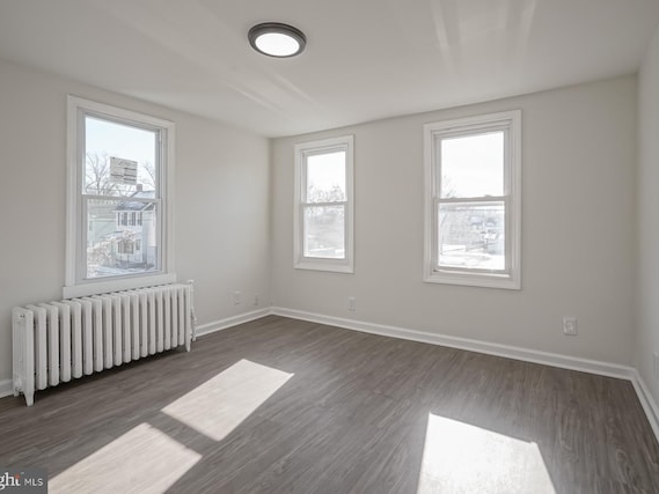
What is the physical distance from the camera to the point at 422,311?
408 cm

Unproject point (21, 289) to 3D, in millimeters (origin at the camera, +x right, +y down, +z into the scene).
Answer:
(-2406, 335, 2939)

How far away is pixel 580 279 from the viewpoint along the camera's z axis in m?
3.20

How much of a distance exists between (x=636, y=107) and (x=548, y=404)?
2466mm

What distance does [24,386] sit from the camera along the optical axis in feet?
8.79

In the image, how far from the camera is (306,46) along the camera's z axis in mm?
2573

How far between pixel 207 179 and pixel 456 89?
2.85 meters

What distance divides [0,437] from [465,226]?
3.99m

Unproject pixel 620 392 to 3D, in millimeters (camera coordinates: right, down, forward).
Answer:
(2212, 1109, 2743)

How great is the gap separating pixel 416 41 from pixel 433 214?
192 centimetres

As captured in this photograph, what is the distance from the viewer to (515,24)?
2.27 metres

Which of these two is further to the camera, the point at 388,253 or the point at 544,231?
the point at 388,253

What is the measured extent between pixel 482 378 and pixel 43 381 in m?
3.39

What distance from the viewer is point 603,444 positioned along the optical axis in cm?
209

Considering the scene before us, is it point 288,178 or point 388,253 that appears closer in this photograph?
point 388,253

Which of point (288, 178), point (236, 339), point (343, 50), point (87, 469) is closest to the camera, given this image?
point (87, 469)

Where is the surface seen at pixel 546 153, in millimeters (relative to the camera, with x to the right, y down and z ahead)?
(1988, -860, 3325)

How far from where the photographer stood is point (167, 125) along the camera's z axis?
390cm

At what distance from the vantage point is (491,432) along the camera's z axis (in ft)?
7.40

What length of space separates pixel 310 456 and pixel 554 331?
2.54m

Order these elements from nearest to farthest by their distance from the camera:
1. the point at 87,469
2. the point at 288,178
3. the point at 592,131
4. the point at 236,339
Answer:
the point at 87,469 → the point at 592,131 → the point at 236,339 → the point at 288,178

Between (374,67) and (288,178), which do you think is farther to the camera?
(288,178)

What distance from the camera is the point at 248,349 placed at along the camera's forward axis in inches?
150
